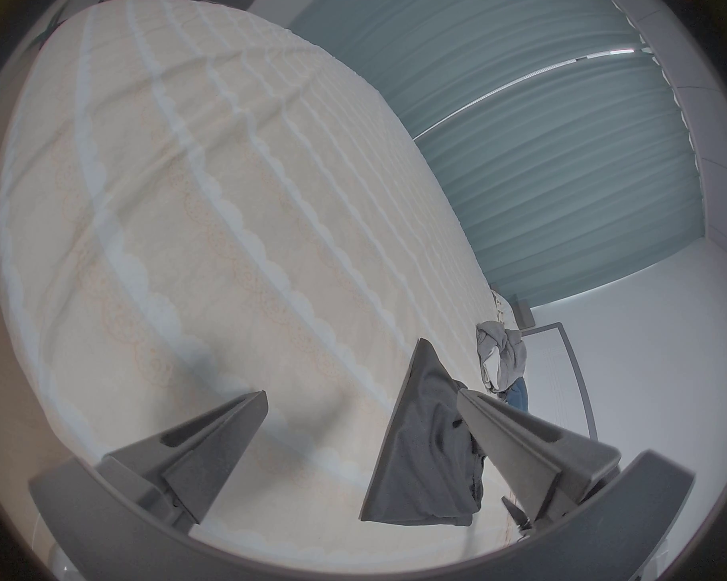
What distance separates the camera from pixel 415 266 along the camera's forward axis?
35.0 centimetres

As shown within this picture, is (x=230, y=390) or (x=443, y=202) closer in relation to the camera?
(x=230, y=390)

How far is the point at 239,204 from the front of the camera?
0.136m

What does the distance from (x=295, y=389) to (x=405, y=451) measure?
0.137 metres

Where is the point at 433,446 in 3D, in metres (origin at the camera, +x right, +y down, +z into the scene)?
(0.084, 0.188, 0.205)

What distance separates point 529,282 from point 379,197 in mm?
1785

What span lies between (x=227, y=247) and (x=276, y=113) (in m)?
0.201

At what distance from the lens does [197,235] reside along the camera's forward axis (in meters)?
0.106

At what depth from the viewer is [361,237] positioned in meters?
0.248

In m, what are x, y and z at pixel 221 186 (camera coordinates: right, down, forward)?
(-0.107, -0.080, 0.128)

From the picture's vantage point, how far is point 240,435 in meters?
0.064

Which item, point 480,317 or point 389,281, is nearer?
point 389,281

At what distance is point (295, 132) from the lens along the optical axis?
0.698ft

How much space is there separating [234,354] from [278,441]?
6.1 cm

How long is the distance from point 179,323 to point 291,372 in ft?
0.249

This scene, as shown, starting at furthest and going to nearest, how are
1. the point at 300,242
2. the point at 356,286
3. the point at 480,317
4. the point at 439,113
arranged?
the point at 439,113
the point at 480,317
the point at 356,286
the point at 300,242

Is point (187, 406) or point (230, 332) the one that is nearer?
point (187, 406)

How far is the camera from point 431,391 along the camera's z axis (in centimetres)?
23.1

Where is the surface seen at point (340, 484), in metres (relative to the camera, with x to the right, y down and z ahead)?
(-0.017, 0.148, 0.121)

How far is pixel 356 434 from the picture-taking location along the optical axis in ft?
0.494

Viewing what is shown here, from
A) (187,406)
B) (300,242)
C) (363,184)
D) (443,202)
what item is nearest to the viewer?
(187,406)

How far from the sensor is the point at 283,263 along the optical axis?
0.505ft

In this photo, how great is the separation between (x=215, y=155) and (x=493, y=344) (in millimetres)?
716
